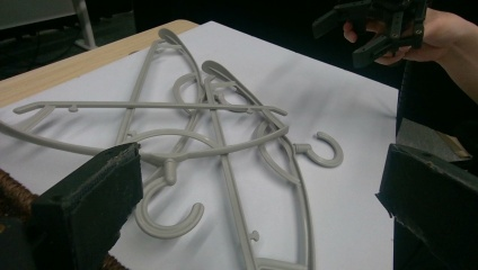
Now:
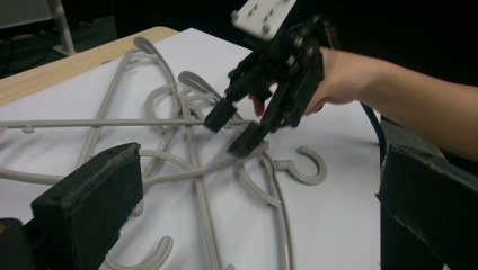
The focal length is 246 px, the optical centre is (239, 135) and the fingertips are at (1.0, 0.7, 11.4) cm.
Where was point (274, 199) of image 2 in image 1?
[293, 178]
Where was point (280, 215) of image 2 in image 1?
[299, 192]
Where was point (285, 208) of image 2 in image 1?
[304, 187]
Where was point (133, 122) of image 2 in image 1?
[163, 105]
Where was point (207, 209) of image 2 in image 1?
[233, 183]
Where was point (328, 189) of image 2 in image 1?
[345, 172]
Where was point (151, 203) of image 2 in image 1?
[183, 175]
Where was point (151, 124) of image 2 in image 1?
[179, 107]
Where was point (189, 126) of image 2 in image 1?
[214, 110]
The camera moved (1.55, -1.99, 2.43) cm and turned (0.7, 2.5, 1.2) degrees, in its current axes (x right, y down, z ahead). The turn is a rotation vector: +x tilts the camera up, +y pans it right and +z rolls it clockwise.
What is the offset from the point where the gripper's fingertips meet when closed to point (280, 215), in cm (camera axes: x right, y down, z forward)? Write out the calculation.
Match in image 1: (299, 192)
Lens distortion: small
With the camera's turn undone = (299, 192) rotated by (-0.7, -2.5, -1.2) degrees = (289, 193)
Shift in y = 193 - 215 = -22 px
Pixels from centre = 193 - 135 = 58 px
Depth = (focal length × move down - pixels from centre × move ahead) / shift = (246 × (-1.99) - 58 × 2.43) / (-22) = (-489.54 - 140.94) / (-22) = -630.48 / (-22) = 28.7 cm
Right of the camera ≈ 4.9 cm
Down from the camera ≈ 9.5 cm
Offset = (right, down, depth) - fingertips = (4.9, 9.5, 28.7) - (1.0, 0.7, 11.4) = (3.9, 8.8, 17.3) cm
Between the fingers? no
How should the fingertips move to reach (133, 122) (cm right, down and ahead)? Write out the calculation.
Match in image 1: (163, 105)
Lens distortion: small
With the camera's turn undone = (163, 105) rotated by (-0.7, -2.5, -1.2) degrees = (151, 109)
Shift in x = 151 - 133 = 18 px
Pixels from centre = 151 - 239 = -88 px
Depth = (focal length × move right - pixels from centre × move ahead) / shift = (246 × 1.55 - (-88) × 2.43) / 18 = (381.3 - (-213.84)) / 18 = 595.14 / 18 = 33.1 cm
Right of the camera = (x - centre x) × depth / focal length = (133 - 239) × 33.1 / 246 = -14.3 cm
Down from the camera = (y - centre y) × depth / focal length = (122 - 135) × 33.1 / 246 = -1.7 cm
Offset = (right, down, depth) - fingertips = (-14.3, -1.7, 33.1) - (1.0, 0.7, 11.4) = (-15.3, -2.4, 21.7) cm
Between the fingers? no
